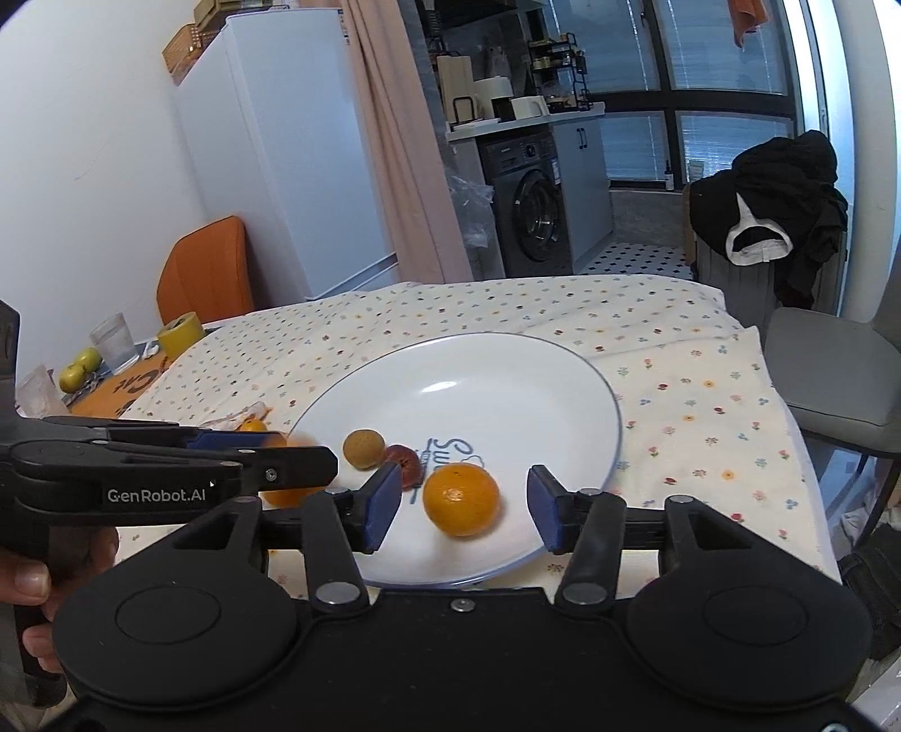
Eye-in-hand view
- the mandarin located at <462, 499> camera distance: 19.6 cm.
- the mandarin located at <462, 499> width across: 3.8 cm.
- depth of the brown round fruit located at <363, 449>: 25.6 cm.
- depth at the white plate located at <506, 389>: 28.8 cm.
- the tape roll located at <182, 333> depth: 55.0 cm.
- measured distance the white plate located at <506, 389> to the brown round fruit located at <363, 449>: 10.4 cm.
